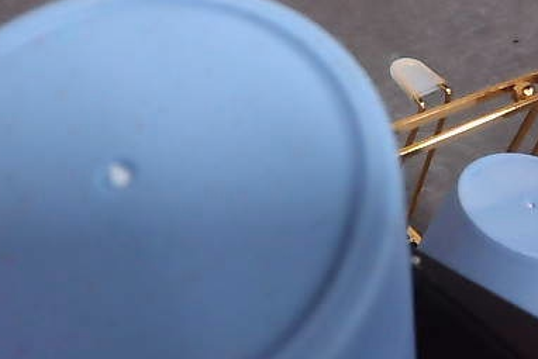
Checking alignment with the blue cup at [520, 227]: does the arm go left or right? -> right
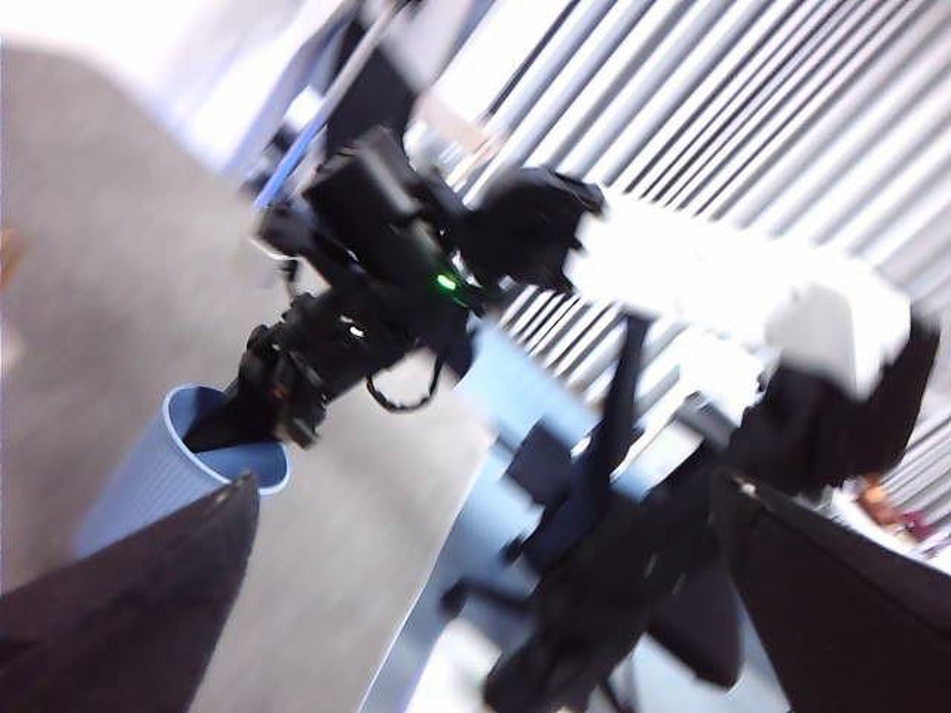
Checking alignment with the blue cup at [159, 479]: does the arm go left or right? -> left
